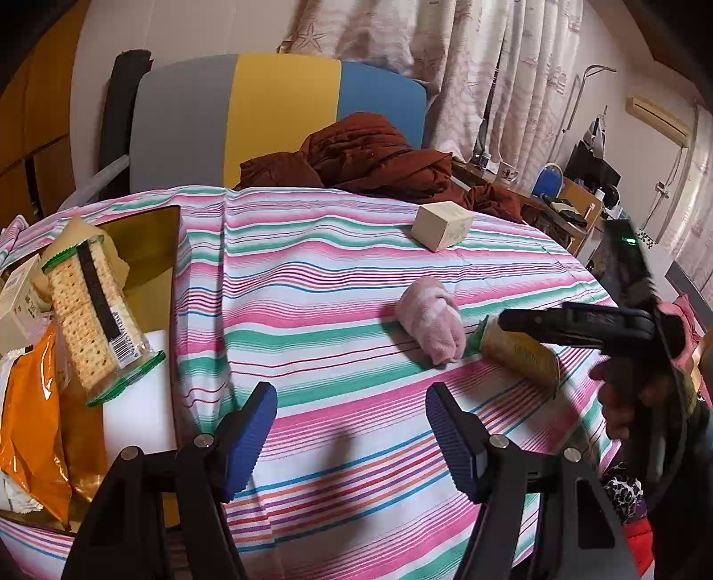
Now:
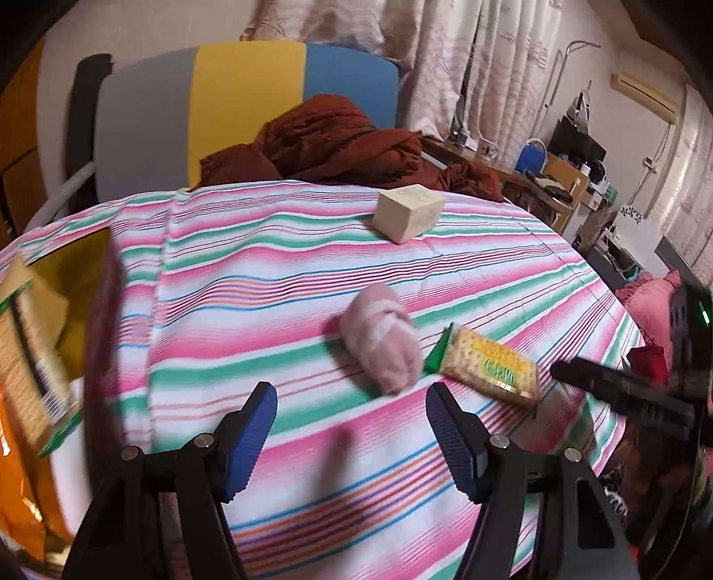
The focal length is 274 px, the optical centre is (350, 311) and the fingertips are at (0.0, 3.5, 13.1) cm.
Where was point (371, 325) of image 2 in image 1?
[425, 307]
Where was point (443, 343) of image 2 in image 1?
[479, 331]
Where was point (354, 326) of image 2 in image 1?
[409, 310]
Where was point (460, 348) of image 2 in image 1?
[494, 333]
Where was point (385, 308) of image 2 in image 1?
[436, 294]
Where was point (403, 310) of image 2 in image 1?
[450, 298]
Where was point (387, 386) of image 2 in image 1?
[438, 357]
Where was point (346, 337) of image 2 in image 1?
[401, 320]
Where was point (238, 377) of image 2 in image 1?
[307, 345]
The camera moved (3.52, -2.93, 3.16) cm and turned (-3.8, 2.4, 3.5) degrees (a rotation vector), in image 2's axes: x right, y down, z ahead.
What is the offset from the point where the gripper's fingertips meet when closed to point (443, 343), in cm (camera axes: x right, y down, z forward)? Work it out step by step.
Same point in image 1: (479, 331)
Lens distortion: small
With the camera's turn undone = (479, 331) rotated by (3.8, -2.4, -3.5) degrees = (465, 305)
Parallax in y = 305 − 343 = -38 px
Pixels from centre = 305 − 311 = -6 px
Depth = (focal length × move down − pixels from centre × move ahead) ÷ parallax = (274 × (-2.93) − (-6) × 3.16) ÷ (-38) = (-802.82 − (-18.96)) ÷ (-38) = -783.86 ÷ (-38) = 20.6 cm
Right of the camera ≈ 7.3 cm
Down from the camera ≈ 2.5 cm
From the fingertips = (right, down, depth) − fingertips = (7.3, 2.5, 20.6) − (0.0, 3.5, 13.1) = (7.3, -1.0, 7.5) cm
Would closing now pinch that exact spot? no
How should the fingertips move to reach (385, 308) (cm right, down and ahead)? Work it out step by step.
Same point in image 1: (436, 294)
Lens distortion: too large to triangulate
Depth by eye ≈ 17.8 cm
Right of the camera = (x − centre x) × depth ÷ focal length = (385 − 350) × 17.8 ÷ 274 = 2.3 cm
Down from the camera = (y − centre y) × depth ÷ focal length = (308 − 311) × 17.8 ÷ 274 = -0.2 cm
From the fingertips = (right, down, depth) − fingertips = (2.3, -0.2, 17.8) − (0.0, 3.5, 13.1) = (2.3, -3.7, 4.7) cm
Would closing now pinch that exact spot? no
